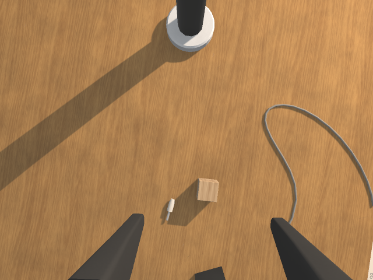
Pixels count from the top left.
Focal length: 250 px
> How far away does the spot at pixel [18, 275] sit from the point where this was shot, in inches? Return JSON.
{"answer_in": 18}
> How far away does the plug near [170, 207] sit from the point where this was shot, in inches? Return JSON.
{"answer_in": 18}
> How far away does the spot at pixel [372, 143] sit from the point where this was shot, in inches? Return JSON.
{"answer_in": 19}
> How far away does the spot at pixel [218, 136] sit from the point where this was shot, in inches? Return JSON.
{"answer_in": 18}
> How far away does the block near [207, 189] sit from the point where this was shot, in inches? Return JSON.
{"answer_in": 17}
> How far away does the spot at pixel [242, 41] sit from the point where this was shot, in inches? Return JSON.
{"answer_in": 19}
